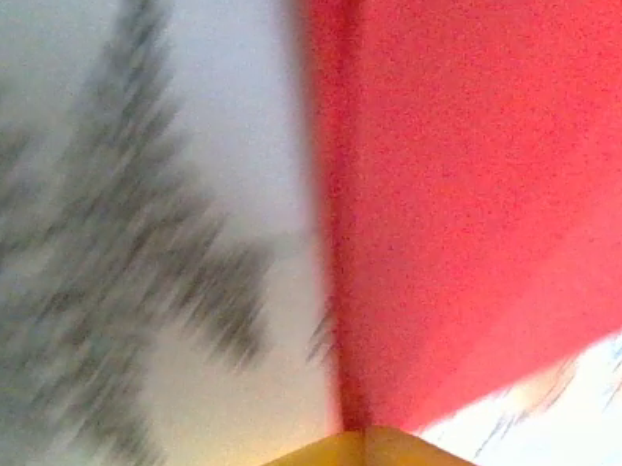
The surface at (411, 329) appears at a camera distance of 8.6cm.
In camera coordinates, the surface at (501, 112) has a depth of 7.7cm.
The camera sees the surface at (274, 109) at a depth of 6.6cm.
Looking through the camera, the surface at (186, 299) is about 7.0cm away.
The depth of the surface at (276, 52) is 6.4cm.
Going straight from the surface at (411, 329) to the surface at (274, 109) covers 3.8cm.
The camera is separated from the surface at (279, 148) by 6.8cm.
